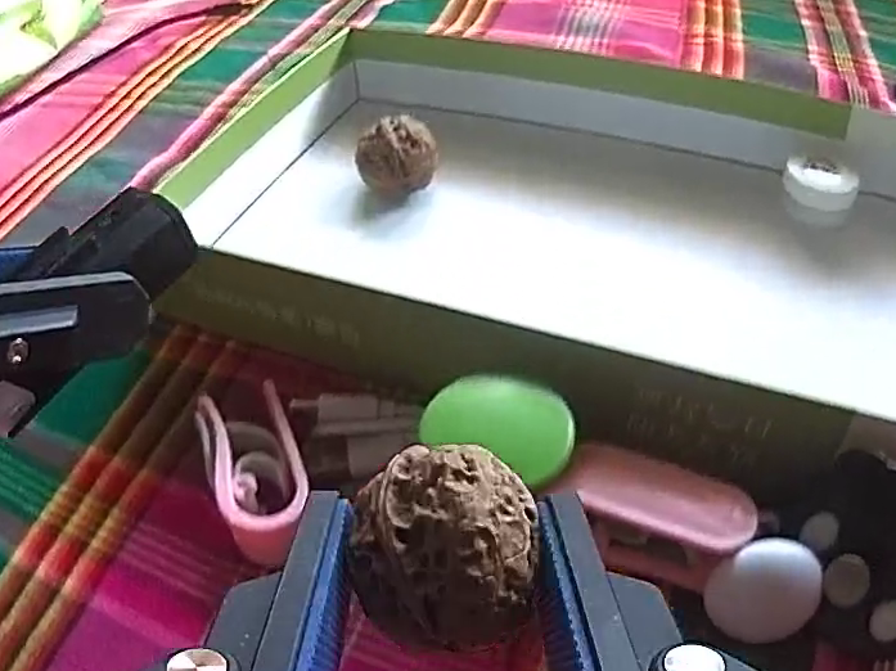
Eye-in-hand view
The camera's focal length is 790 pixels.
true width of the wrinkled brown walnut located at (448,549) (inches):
1.1
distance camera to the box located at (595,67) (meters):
0.282
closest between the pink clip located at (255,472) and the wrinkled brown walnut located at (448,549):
wrinkled brown walnut
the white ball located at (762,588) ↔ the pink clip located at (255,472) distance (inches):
4.7
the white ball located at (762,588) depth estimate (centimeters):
14.5
